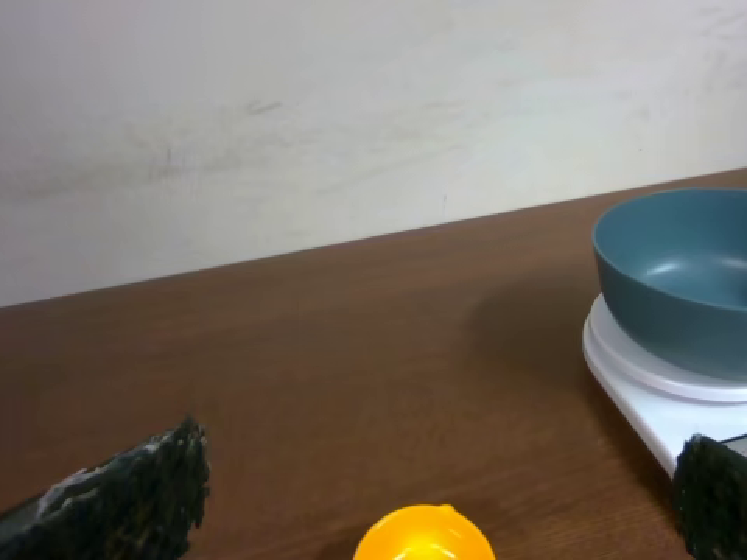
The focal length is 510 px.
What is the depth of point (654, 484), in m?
0.28
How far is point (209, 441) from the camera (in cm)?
35.2
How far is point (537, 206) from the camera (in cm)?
66.1
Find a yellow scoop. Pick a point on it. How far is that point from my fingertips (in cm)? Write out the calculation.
Where the fingertips would meet: at (444, 459), depth ≈ 9.5 cm
Yellow scoop: at (425, 531), depth ≈ 24.7 cm
Forward = object depth - fingertip depth = 24.7 - 9.5 = 15.2 cm
Right of the fingertips ≈ -1.1 cm
Down from the fingertips ≈ 8.9 cm
Total distance = √(forward² + right² + down²) = √(15.2² + (-1.1)² + 8.9²) = 17.6 cm
